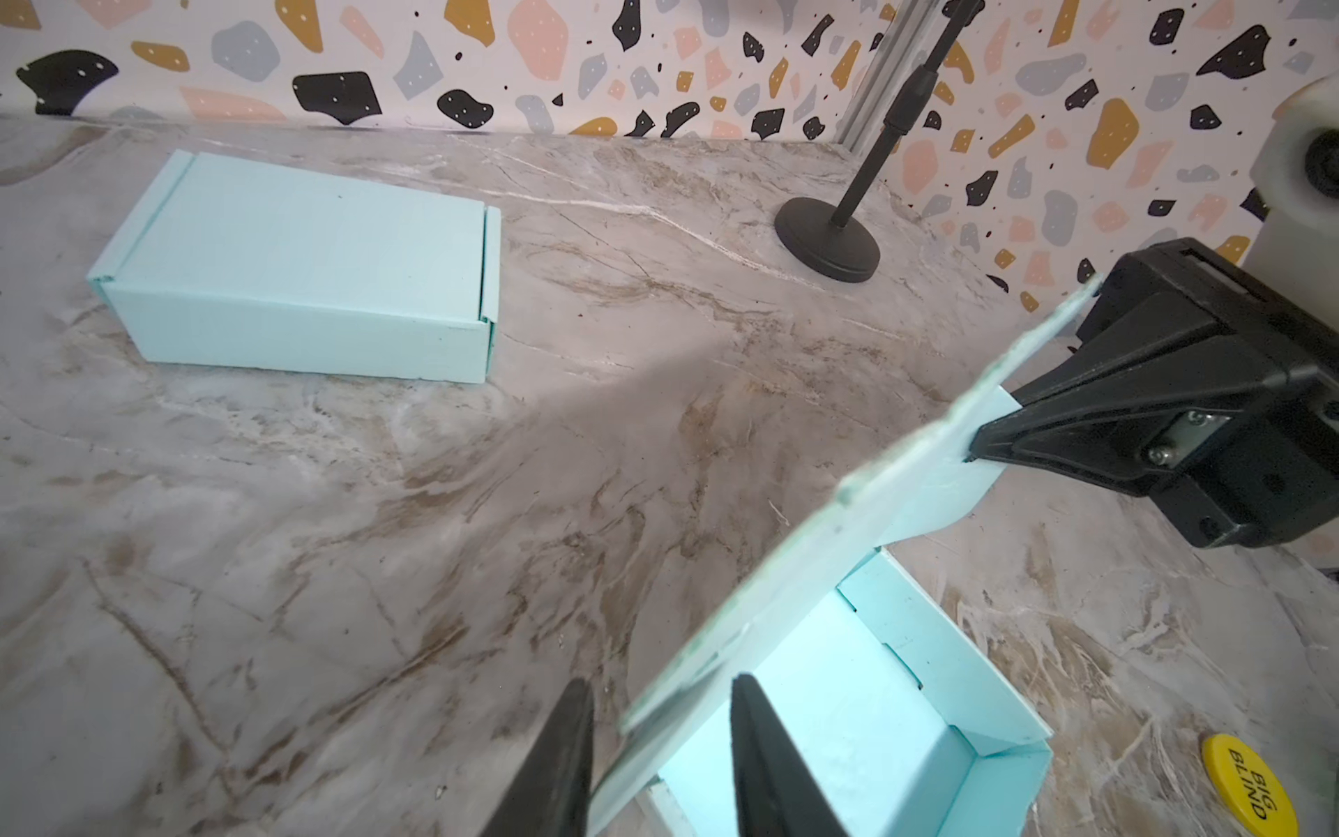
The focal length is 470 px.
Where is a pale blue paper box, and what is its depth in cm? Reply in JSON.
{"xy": [262, 266], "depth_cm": 21.9}
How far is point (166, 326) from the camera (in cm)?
20.8
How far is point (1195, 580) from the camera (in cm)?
37.4
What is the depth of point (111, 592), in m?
0.174
